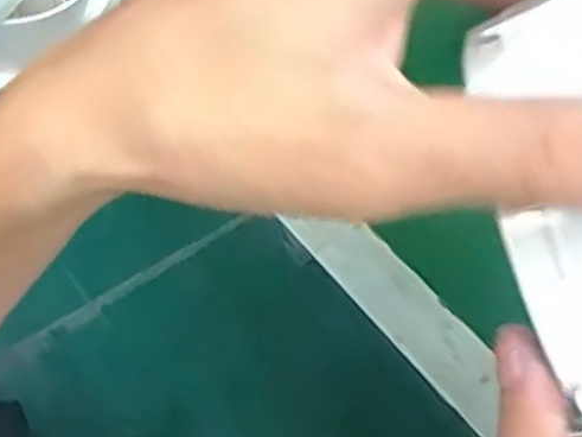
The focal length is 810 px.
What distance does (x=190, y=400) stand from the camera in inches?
15.63

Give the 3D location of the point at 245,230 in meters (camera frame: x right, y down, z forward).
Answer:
(-0.025, 0.007, 0.447)

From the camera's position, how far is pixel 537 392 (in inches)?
7.06

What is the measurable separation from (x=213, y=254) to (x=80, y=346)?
0.289ft

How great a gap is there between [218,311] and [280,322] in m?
0.031

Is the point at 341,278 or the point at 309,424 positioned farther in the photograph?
the point at 341,278

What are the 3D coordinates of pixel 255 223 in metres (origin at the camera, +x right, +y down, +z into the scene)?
(-0.021, 0.003, 0.449)

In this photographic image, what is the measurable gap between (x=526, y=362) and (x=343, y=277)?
0.864ft

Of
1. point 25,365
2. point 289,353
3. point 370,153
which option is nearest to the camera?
point 370,153

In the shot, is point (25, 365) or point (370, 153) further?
point (25, 365)

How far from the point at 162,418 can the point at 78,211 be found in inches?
8.51

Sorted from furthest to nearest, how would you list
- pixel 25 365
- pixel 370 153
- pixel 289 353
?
pixel 289 353 → pixel 25 365 → pixel 370 153

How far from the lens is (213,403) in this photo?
399 mm

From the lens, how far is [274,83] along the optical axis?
0.531 ft

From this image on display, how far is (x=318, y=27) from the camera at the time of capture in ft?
0.531

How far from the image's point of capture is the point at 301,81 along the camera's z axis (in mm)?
162

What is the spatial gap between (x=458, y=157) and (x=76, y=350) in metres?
0.289

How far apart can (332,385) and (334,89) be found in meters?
0.270

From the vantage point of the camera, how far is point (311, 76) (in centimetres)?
16.2

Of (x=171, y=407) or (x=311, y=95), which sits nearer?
(x=311, y=95)

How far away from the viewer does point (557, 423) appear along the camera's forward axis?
0.176 m

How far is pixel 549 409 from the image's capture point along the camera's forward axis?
177 mm

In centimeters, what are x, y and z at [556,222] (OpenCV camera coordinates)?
(4.8, 0.0, 17.0)
